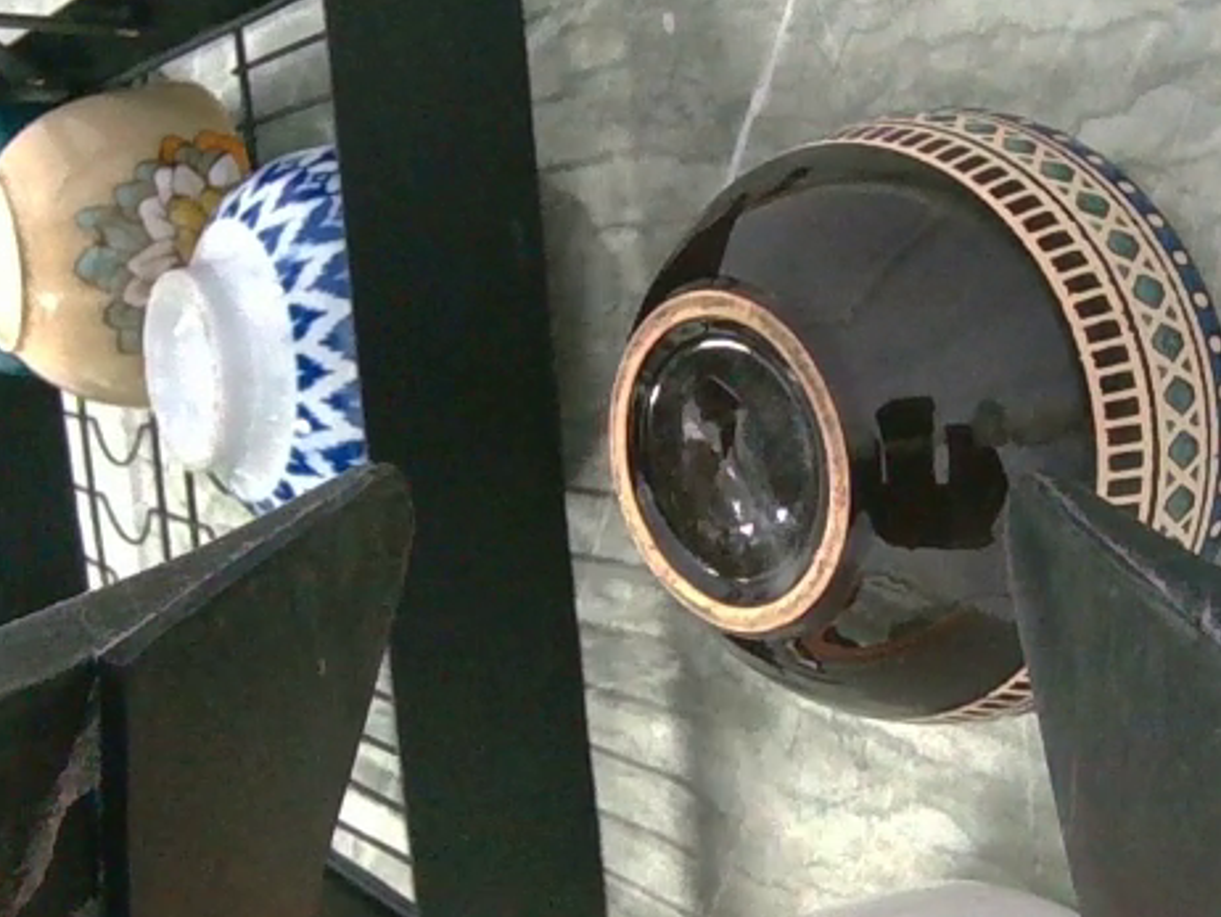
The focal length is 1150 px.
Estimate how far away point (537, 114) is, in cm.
30.1
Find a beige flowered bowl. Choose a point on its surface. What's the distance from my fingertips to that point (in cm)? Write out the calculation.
Where the fingertips would meet: pixel (705, 493), depth ≈ 14.9 cm
Beige flowered bowl: pixel (109, 181), depth ≈ 31.2 cm
Ahead = object depth - fingertip depth = 31.2 - 14.9 = 16.3 cm
Right of the fingertips ≈ -17.0 cm
Down from the fingertips ≈ -6.5 cm
Total distance = √(ahead² + right² + down²) = √(16.3² + (-17.0)² + (-6.5)²) = 24.4 cm
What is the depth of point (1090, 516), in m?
0.121
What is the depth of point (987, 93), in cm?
20.7
